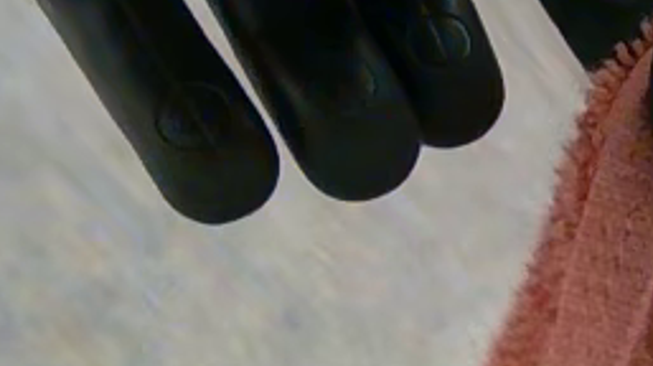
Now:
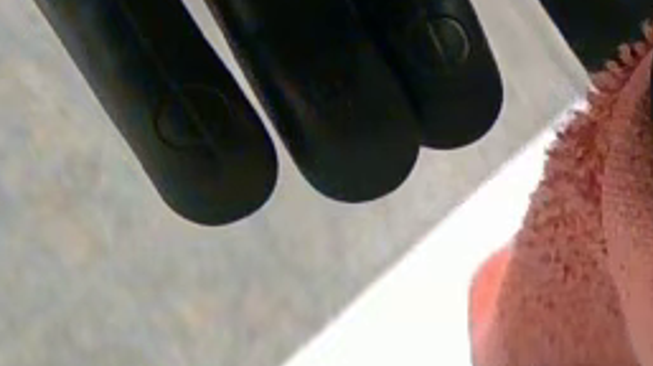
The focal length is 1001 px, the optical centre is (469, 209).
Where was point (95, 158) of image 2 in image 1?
[112, 285]
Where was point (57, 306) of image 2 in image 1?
out of view
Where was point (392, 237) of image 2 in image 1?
out of view
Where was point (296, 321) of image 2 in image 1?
out of view
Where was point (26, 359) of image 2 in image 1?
out of view
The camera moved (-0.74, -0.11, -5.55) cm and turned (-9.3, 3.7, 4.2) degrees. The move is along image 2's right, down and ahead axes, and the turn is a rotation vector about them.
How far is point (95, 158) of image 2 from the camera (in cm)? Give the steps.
In image 1: (112, 285)
Lens distortion: small
Corrected for the turn = (112, 285) rotated by (9.3, -3.7, -4.2) degrees = (39, 151)
Shift in x = 39 - 95 = -56 px
Pixels from centre = 39 - 469 = -430 px
Depth = (focal length × move right - pixels from centre × move ahead) / shift = (1001 × (-0.74) - (-430) × (-5.55)) / (-56) = (-740.74 - 2386.5) / (-56) = -3127.24 / (-56) = 55.8 cm
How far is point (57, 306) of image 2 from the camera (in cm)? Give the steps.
In image 1: out of view, so can't triangulate
Estimated depth ≈ 57.2 cm
